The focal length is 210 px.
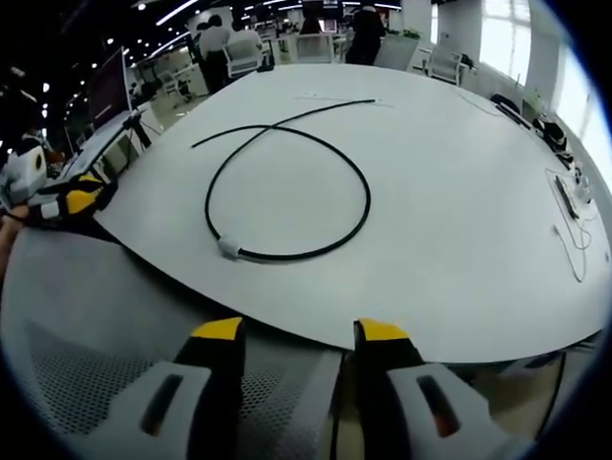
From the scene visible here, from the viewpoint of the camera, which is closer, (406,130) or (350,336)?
(350,336)

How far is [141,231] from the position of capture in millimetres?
301

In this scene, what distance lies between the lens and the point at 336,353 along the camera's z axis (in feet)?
0.577

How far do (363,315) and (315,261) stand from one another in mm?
83

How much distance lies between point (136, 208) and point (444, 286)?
56.9 cm

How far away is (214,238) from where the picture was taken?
0.272 metres

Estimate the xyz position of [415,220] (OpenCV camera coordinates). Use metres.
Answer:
(0.149, -0.013, 0.255)

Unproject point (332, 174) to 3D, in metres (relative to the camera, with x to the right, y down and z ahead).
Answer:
(0.041, -0.087, 0.318)

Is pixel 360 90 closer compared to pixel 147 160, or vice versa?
pixel 147 160

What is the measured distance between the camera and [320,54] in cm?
168.1

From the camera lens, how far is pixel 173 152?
0.450m

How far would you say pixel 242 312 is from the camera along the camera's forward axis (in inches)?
8.31

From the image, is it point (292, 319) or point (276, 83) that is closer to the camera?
point (292, 319)

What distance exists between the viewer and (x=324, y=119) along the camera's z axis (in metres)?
0.430

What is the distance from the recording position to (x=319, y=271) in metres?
0.231

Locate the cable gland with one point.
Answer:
(226,248)

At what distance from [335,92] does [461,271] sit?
59.9 centimetres

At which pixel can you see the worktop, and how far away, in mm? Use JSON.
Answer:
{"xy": [460, 239], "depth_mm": 228}

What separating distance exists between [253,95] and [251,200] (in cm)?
54.4
